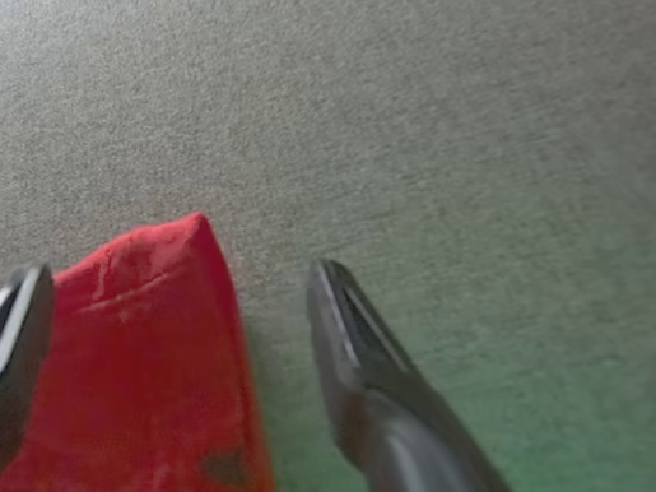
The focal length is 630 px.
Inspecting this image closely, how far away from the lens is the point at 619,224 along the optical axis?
0.408 ft

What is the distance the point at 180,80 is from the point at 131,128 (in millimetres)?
19

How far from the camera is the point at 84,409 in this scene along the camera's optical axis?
0.107 metres

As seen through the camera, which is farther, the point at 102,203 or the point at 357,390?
the point at 102,203

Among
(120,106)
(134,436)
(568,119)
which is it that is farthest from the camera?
(120,106)

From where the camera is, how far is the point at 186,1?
18.0cm

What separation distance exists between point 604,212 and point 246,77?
8.3 centimetres

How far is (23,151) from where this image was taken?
0.509 feet

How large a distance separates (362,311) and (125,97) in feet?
0.325

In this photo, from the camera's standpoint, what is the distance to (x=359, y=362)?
0.289 feet

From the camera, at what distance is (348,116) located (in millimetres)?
146

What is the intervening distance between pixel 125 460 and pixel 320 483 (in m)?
0.033

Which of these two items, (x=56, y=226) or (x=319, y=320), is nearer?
(x=319, y=320)

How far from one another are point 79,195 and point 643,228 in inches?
4.51

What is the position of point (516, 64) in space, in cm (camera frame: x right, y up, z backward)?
(3.9, 3.9, -14.7)

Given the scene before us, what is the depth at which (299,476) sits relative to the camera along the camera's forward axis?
108 mm

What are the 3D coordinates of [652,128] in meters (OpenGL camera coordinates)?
(0.059, 0.022, -0.134)

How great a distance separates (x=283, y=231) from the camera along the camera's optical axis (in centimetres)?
13.2

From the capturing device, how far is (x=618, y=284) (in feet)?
0.391

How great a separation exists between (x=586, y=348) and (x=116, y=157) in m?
0.106

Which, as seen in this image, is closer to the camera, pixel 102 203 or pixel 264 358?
pixel 264 358

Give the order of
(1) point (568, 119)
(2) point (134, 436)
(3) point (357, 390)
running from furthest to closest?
(1) point (568, 119) > (2) point (134, 436) > (3) point (357, 390)

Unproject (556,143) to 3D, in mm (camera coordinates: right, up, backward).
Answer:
(43, 20, -135)
